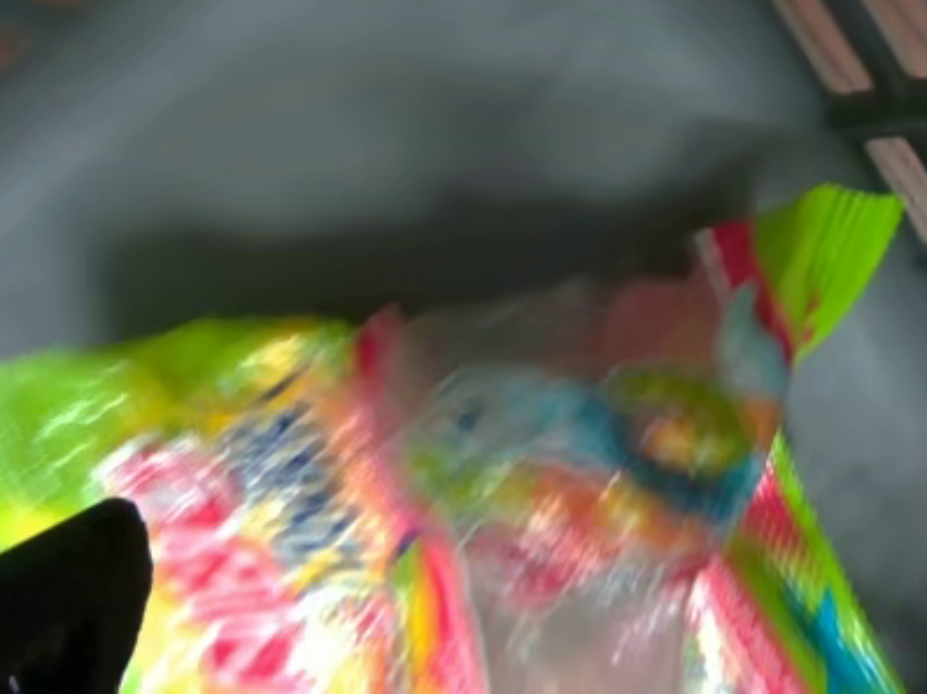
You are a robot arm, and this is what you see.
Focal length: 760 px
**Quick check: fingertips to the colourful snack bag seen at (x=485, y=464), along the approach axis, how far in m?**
0.037 m

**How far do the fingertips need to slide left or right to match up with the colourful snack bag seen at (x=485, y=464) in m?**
Left 0.008 m

